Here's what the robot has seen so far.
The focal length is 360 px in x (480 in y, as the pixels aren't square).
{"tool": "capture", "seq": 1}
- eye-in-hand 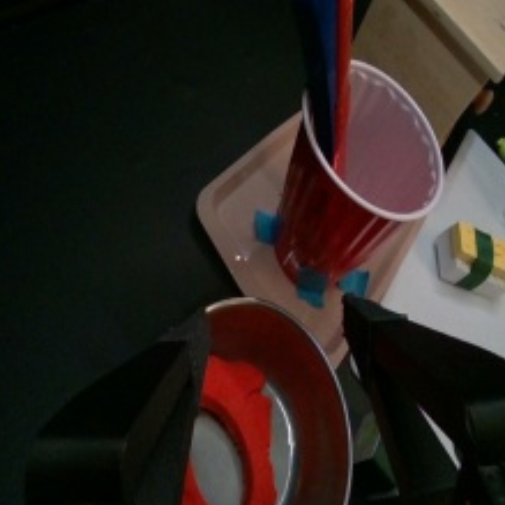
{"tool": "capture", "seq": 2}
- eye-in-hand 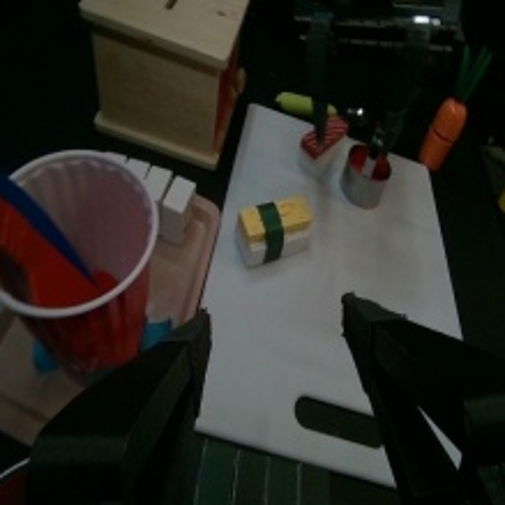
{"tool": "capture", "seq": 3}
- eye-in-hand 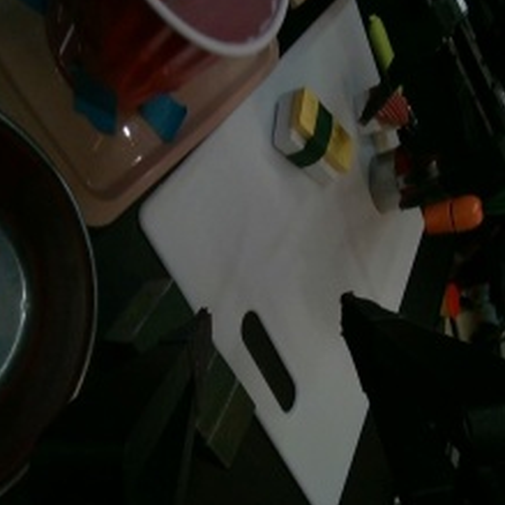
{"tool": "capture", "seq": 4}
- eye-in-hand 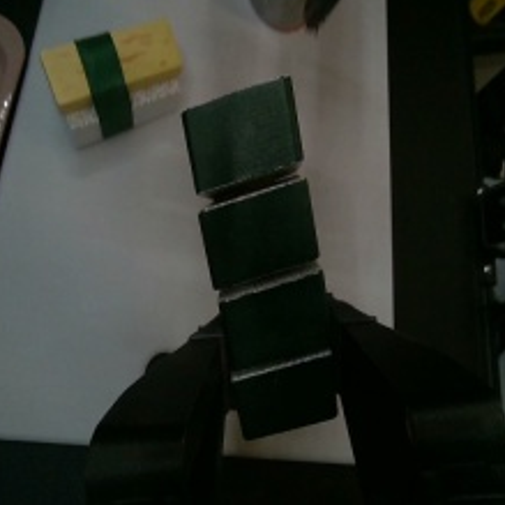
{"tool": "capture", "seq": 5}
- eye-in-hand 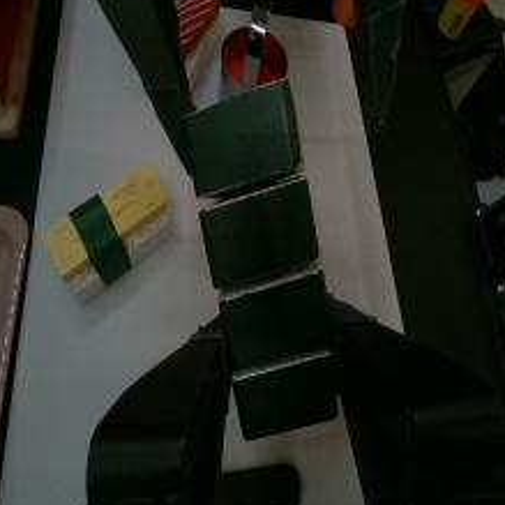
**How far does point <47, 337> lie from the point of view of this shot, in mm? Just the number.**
245

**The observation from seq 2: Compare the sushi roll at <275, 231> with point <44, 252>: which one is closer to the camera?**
point <44, 252>

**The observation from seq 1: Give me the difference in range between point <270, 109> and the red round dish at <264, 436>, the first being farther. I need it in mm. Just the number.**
139

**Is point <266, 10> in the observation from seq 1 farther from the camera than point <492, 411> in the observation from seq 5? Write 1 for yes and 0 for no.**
1

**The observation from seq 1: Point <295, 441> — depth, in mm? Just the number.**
236

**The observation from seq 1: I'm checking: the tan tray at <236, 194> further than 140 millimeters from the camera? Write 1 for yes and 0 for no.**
1

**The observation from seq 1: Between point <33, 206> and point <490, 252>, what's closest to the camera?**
point <33, 206>

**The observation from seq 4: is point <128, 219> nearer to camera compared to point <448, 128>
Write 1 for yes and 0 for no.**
1

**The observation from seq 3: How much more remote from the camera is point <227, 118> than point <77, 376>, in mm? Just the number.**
129

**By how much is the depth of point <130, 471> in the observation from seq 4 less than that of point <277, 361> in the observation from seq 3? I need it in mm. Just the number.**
233

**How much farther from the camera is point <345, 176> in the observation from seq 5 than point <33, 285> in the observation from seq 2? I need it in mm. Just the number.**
118

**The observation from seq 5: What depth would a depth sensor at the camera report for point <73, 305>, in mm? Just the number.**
254

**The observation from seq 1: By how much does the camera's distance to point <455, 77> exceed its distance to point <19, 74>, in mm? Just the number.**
70

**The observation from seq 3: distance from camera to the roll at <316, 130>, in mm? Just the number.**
300

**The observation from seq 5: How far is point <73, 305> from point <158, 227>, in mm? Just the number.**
72

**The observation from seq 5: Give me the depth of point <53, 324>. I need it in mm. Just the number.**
249

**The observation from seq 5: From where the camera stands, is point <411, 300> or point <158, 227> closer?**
point <158, 227>

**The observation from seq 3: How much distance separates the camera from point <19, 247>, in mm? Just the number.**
180

